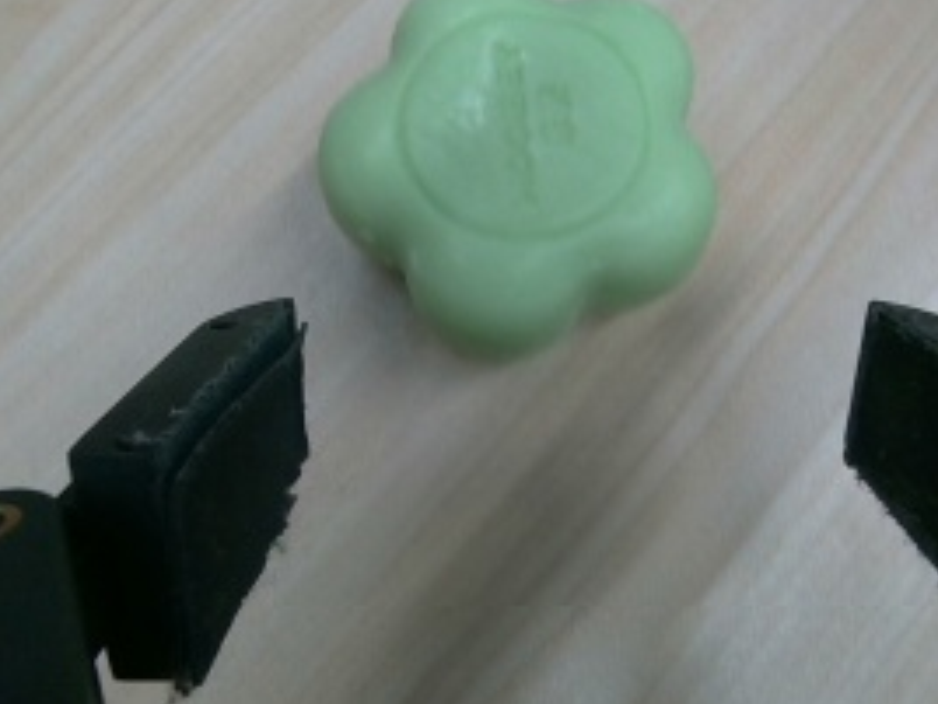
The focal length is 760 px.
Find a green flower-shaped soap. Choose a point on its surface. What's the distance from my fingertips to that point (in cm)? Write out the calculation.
Where the fingertips would meet: at (580, 341), depth ~ 11.2 cm
Green flower-shaped soap: at (519, 173), depth ~ 11.3 cm
Forward = object depth - fingertip depth = 11.3 - 11.2 = 0.1 cm
Right of the fingertips ~ -0.9 cm
Down from the fingertips ~ -2.5 cm
Total distance = sqrt(forward**2 + right**2 + down**2) = sqrt(0.1**2 + (-0.9)**2 + (-2.5)**2) = 2.7 cm
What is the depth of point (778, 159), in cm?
15.3
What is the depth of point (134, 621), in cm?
6.7
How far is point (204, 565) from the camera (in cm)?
6.9
